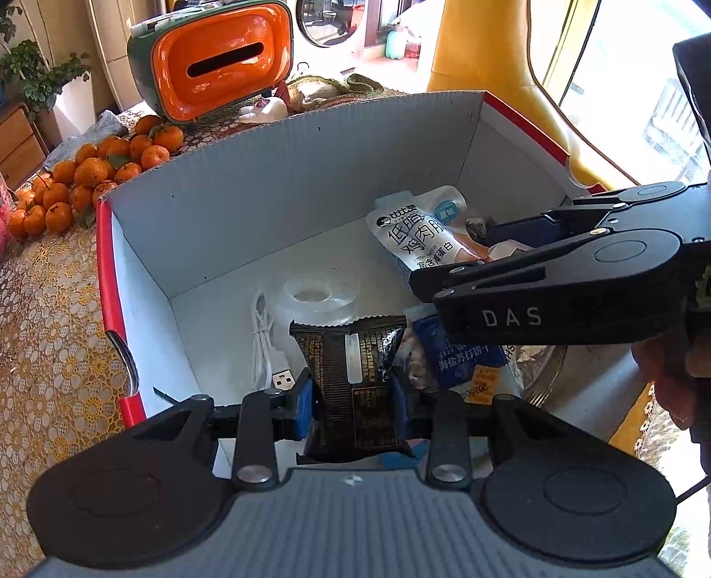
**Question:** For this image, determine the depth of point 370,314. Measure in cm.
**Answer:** 22.6 centimetres or so.

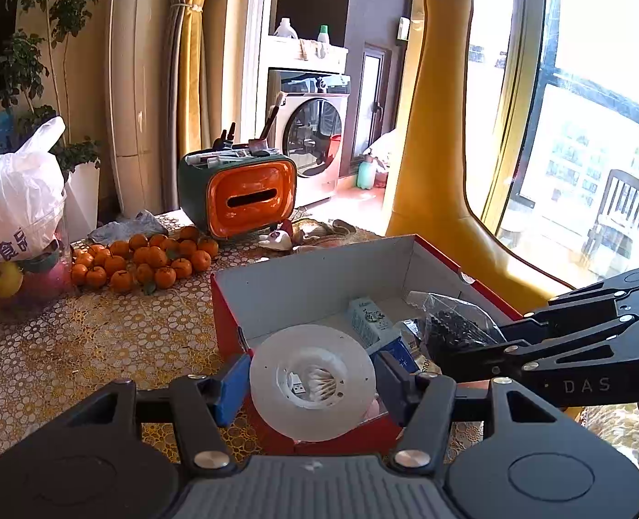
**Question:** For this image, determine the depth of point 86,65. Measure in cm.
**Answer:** 115.3 centimetres or so.

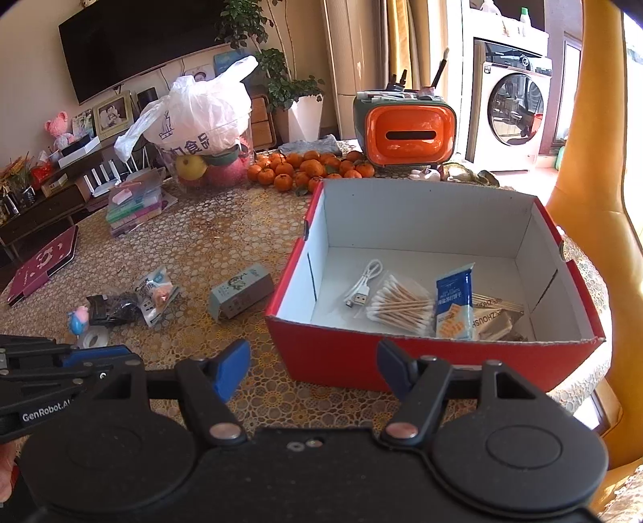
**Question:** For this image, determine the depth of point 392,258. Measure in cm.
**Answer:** 38.9 centimetres or so.

